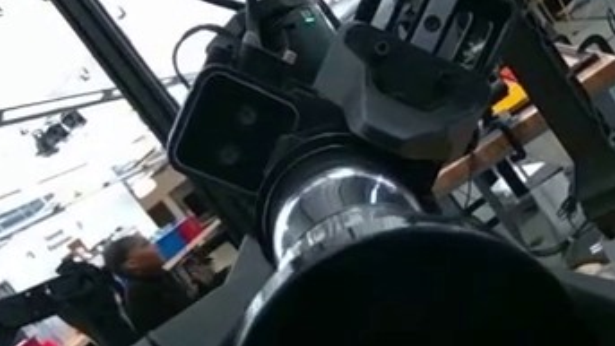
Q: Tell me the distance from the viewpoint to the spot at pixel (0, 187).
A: Its depth is about 449.7 cm.
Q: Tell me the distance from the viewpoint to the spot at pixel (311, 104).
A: Its depth is about 24.9 cm.
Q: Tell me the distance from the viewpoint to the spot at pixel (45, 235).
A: Its depth is about 453.8 cm.
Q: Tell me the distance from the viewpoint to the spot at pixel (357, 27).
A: Its depth is about 21.1 cm.
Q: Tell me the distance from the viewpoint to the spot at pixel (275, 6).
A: Its depth is about 30.3 cm.
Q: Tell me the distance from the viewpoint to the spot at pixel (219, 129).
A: Its depth is about 24.8 cm.
